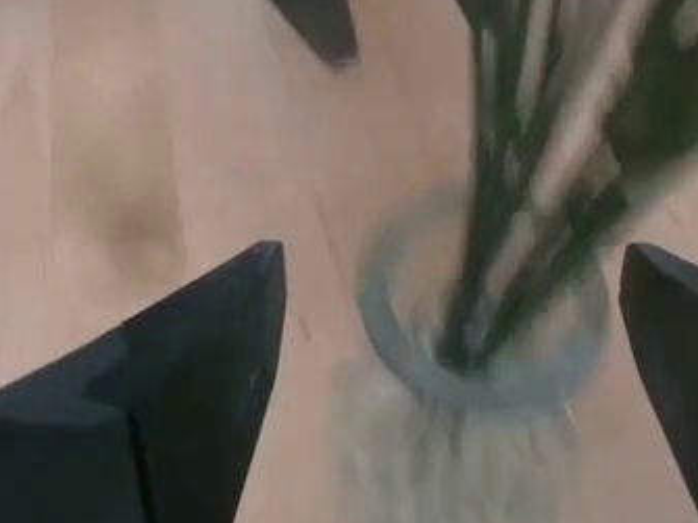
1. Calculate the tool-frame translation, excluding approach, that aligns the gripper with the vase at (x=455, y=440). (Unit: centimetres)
0.5 centimetres to the right, then 7.4 centimetres down.
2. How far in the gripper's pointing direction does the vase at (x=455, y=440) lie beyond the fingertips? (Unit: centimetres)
4.5 centimetres.
